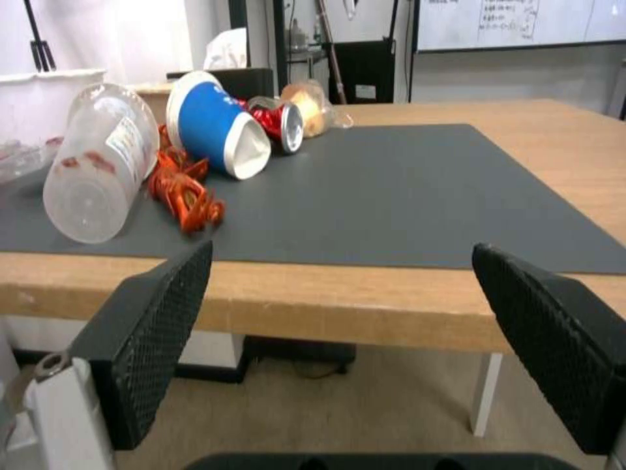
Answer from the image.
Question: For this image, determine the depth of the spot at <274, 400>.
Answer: 41.8 inches or so.

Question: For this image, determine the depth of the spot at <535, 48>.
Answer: 87.6 inches or so.

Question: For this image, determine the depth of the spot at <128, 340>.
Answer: 2.6 inches or so.

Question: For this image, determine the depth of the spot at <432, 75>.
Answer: 102.4 inches or so.

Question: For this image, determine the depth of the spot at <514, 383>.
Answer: 41.7 inches or so.

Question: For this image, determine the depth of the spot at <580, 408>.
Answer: 2.9 inches or so.

